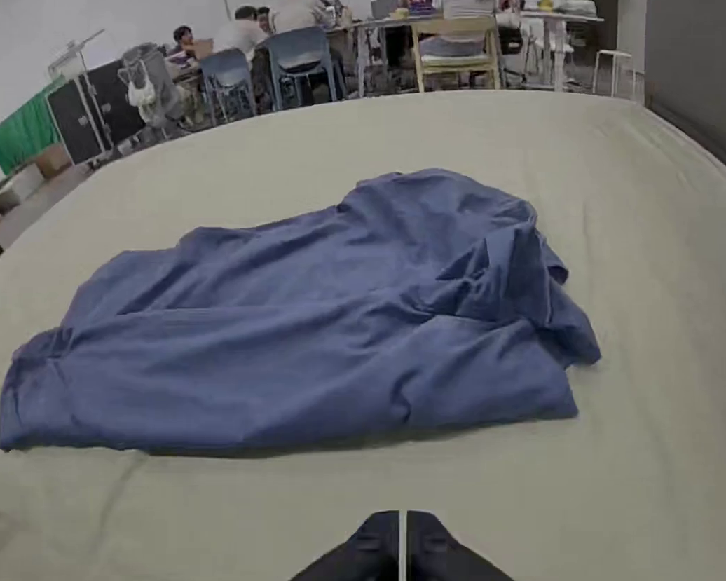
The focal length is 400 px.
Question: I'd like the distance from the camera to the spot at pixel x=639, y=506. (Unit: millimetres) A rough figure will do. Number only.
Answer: 178

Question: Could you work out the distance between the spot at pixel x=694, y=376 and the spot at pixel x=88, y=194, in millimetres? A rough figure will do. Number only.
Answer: 1523

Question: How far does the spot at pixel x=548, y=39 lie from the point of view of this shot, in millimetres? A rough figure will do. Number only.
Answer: 2939

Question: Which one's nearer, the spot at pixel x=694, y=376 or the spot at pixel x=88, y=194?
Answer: spot at pixel x=694, y=376

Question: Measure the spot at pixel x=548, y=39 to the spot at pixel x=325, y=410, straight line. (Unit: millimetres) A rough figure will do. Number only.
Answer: 3950

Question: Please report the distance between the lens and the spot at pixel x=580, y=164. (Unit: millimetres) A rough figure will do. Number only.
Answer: 568

